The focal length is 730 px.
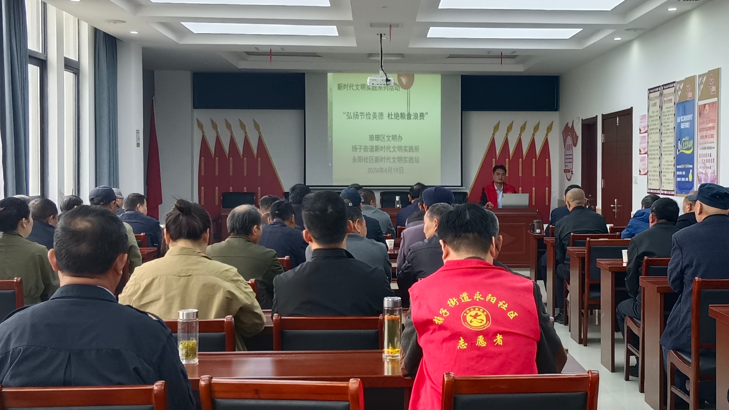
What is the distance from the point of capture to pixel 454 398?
1.66 metres

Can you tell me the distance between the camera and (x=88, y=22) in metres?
8.01

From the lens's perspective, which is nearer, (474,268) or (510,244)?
(474,268)

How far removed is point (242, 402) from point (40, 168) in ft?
22.1

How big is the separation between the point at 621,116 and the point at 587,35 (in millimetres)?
1136

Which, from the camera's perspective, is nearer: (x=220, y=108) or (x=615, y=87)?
(x=615, y=87)

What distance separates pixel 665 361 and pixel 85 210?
10.7 feet

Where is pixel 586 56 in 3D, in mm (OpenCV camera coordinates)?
(3031, -2032, 10009)

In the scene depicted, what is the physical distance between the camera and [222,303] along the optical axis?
276 centimetres

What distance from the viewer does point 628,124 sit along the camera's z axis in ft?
29.4

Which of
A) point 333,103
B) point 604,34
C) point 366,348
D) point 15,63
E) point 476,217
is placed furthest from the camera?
point 333,103

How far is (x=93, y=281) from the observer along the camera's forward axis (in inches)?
70.1

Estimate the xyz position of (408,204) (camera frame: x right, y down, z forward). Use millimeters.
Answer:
(621, -7, 10263)

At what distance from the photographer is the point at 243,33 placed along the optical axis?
29.5ft

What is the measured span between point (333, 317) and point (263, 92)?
31.4 feet

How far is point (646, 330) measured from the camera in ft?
13.6

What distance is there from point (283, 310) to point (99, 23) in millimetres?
6205

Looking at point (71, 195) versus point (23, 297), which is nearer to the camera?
point (23, 297)

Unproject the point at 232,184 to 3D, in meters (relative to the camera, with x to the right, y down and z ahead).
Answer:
(-2.17, -0.33, 11.92)

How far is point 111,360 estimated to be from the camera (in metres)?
1.67

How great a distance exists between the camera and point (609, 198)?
381 inches

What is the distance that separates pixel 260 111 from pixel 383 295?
9321 millimetres

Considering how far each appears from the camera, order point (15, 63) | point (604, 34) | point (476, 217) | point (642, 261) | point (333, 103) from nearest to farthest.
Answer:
point (476, 217) → point (642, 261) → point (15, 63) → point (604, 34) → point (333, 103)
